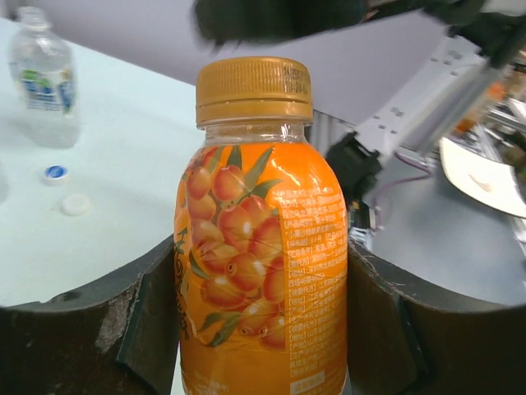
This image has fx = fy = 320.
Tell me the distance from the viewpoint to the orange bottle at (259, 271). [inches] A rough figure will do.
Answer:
4 inches
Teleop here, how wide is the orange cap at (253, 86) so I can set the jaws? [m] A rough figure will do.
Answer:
0.02 meters
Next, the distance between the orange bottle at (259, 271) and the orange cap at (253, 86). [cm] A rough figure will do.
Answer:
6 centimeters
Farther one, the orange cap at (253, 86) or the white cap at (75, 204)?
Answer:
The white cap
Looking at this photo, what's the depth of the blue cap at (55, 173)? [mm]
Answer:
464 millimeters
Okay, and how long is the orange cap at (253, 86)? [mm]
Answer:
40 millimeters
